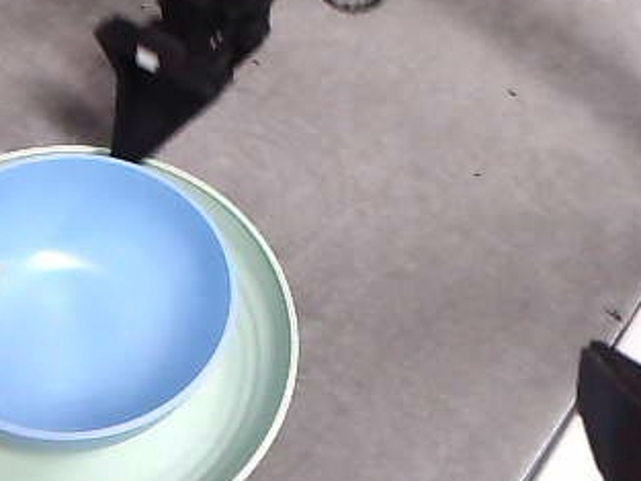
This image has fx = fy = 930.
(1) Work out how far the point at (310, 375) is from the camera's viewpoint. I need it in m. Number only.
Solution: 0.452
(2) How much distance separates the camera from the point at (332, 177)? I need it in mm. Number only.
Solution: 524
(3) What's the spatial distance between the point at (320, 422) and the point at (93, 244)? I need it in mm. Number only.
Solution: 135
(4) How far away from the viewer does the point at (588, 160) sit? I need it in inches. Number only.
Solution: 22.9
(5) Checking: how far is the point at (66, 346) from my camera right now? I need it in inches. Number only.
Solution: 16.4
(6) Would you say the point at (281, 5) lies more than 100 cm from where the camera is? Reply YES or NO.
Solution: NO.
